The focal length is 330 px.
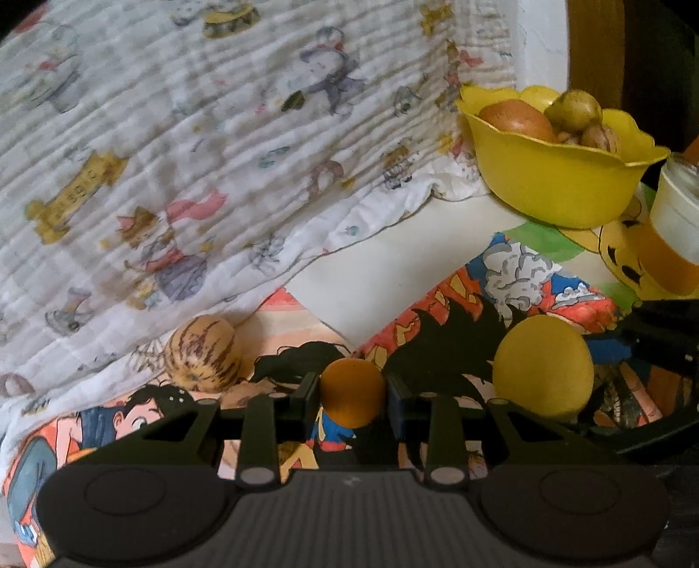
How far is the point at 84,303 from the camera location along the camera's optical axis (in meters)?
0.161

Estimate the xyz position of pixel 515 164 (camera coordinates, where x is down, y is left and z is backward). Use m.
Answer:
(-0.113, -0.133, -0.223)

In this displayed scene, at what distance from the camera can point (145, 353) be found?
20.2 centimetres

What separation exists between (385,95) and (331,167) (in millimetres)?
77

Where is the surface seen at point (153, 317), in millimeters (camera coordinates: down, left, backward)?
(11, 143, -200)

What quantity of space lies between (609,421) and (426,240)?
0.677 feet

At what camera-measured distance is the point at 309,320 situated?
23.8 cm

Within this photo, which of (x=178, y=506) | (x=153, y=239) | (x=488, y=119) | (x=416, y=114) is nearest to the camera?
(x=178, y=506)

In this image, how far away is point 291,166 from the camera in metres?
0.214

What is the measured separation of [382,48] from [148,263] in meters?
0.233

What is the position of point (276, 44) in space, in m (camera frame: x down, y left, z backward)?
(-0.163, 0.048, -0.152)

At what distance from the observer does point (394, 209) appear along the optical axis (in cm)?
28.8

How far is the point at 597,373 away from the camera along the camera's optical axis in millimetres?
163

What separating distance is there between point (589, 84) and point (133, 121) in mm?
475

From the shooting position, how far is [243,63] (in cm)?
14.9

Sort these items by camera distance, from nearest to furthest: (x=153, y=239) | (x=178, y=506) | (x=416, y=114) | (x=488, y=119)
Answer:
(x=178, y=506)
(x=153, y=239)
(x=488, y=119)
(x=416, y=114)

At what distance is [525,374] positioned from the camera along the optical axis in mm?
134

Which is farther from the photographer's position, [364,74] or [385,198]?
[385,198]

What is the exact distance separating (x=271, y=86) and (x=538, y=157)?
0.643ft

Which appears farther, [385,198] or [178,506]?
[385,198]

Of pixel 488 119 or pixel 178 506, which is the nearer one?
pixel 178 506

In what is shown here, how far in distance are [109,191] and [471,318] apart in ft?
0.804

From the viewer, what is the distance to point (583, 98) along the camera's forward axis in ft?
0.739
